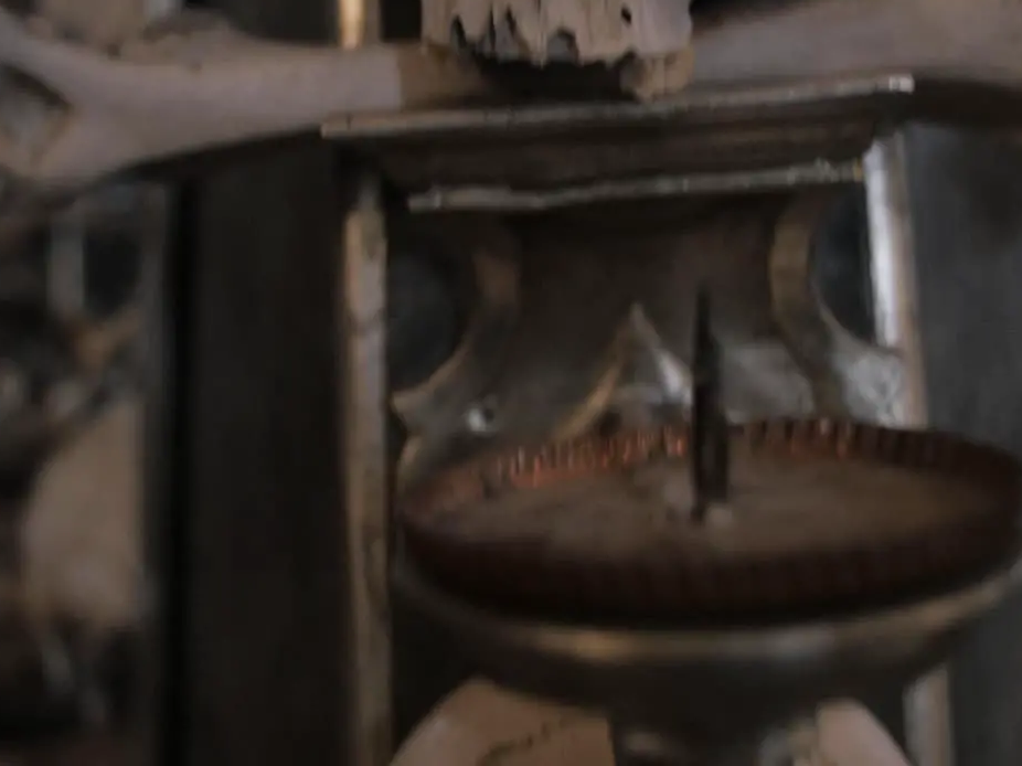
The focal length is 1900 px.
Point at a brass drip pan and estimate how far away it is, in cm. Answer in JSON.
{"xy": [731, 548], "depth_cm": 45.2}
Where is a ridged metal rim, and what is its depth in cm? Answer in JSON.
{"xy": [708, 571], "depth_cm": 43.0}
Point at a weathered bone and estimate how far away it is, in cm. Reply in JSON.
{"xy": [150, 95], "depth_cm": 62.7}
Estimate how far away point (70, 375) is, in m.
0.82
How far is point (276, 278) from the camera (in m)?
0.74
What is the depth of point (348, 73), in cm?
62.9
